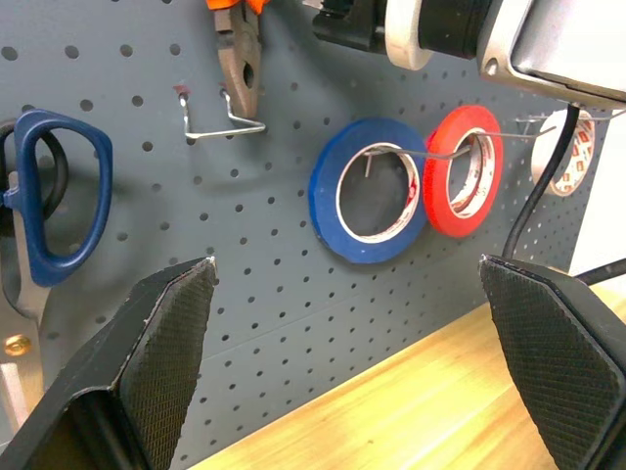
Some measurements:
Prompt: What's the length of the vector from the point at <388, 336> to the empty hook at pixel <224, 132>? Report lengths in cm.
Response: Somewhere around 27.3 centimeters.

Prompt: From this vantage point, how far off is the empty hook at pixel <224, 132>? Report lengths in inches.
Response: 8.9 inches from the camera.

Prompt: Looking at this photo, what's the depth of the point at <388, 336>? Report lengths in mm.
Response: Its depth is about 398 millimeters.

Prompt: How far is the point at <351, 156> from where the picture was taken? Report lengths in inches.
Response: About 10.8 inches.

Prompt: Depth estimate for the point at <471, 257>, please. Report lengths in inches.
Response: 17.0 inches, roughly.

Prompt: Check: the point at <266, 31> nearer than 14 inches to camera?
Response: Yes

